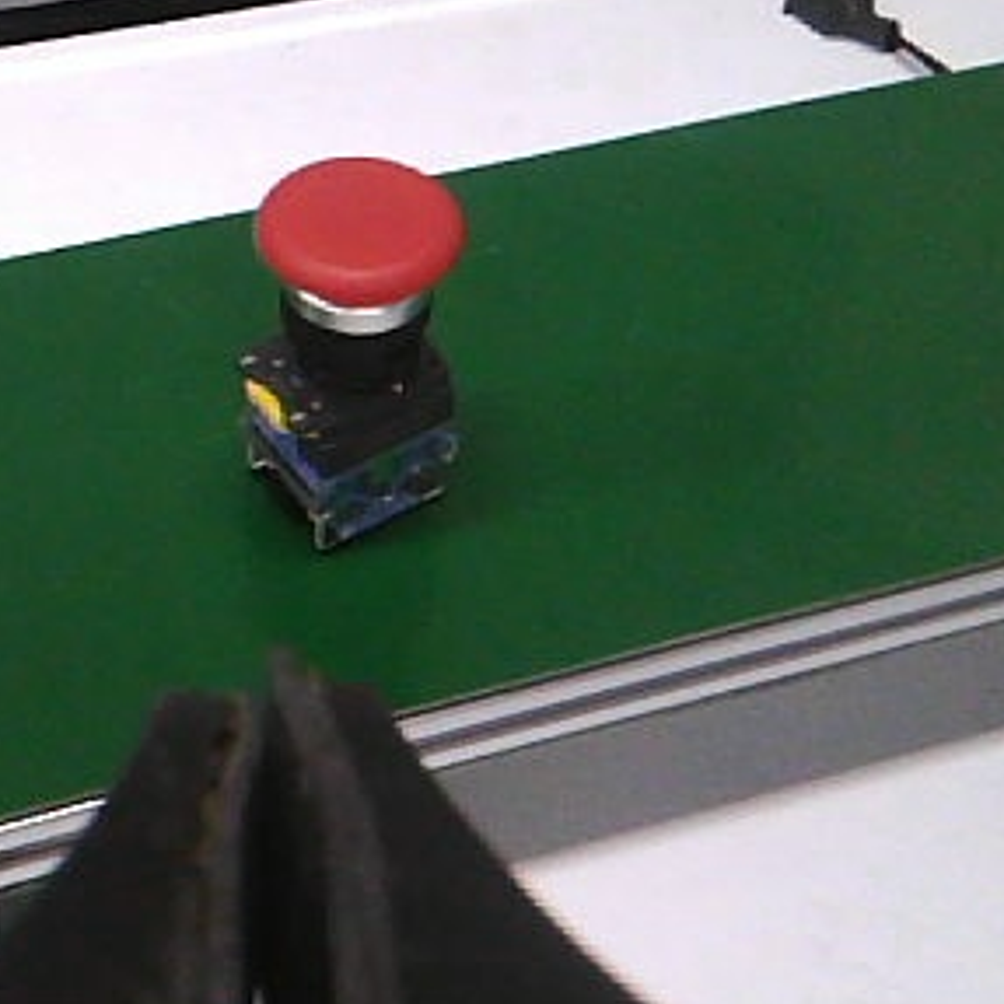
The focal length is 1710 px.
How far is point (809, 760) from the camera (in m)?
0.391
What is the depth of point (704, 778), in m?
0.386
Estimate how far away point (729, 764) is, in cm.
38.5
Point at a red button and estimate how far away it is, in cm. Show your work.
Pixel: (365, 232)
Edge pixels: (257, 232), (463, 232)
Size in the image = 463 - 257 = 206 px
True size ≈ 3.7 cm
Depth = focal length * true size / size in the image = 1710 * 3.7 / 206 = 30.7 cm
